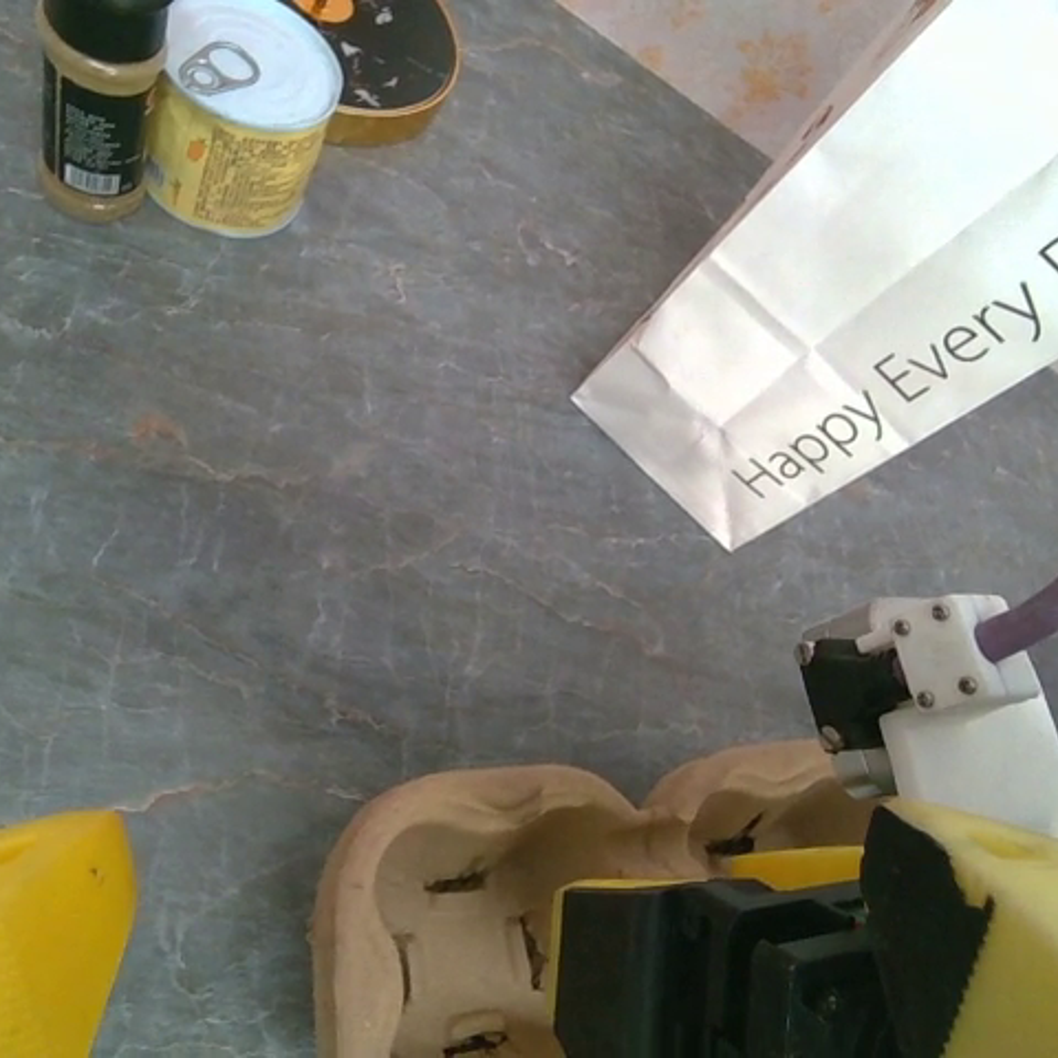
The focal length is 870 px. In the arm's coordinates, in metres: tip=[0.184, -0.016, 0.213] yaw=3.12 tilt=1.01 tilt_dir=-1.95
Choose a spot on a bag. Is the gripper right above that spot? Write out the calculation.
Bag: pixel (986, 199)
Where the gripper would land: (168, 924)
Error right in the picture ≈ 0.188 m
Error up in the picture ≈ 0.204 m
Picture right, in the arm's axes = (cos(yaw), sin(yaw)) = (cos(3.12), sin(3.12)) = (-1.000, 0.022)
Picture up, in the arm's axes = (-sin(yaw), cos(yaw)) = (-0.022, -1.000)
Move = error right * picture right + error up * picture up = 0.188 * (-1.000, 0.022) + 0.204 * (-0.022, -1.000) = (-0.192, -0.200) m
New position = tip + move = (0.184, -0.016) + (-0.192, -0.200) = (-0.008, -0.216) m
Distance to move = sqrt((-0.192)^2 + (-0.200)^2) = 0.277 m
Lined up (within 0.02 m)? 0.277 >= 0.02, so no
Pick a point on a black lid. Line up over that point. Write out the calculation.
Black lid: pixel (133, 38)
Where the gripper would land: (168, 924)
Error right in the picture ≈ -0.064 m
Error up in the picture ≈ 0.259 m
Picture right, in the arm's axes = (cos(yaw), sin(yaw)) = (cos(3.12), sin(3.12)) = (-1.000, 0.022)
Picture up, in the arm's axes = (-sin(yaw), cos(yaw)) = (-0.022, -1.000)
Move = error right * picture right + error up * picture up = -0.064 * (-1.000, 0.022) + 0.259 * (-0.022, -1.000) = (0.058, -0.260) m
New position = tip + move = (0.184, -0.016) + (0.058, -0.260) = (0.242, -0.276) m
Distance to move = sqrt(0.058^2 + (-0.260)^2) = 0.266 m
Lined up to begin with (within 0.02 m)? 0.266 >= 0.02, so no
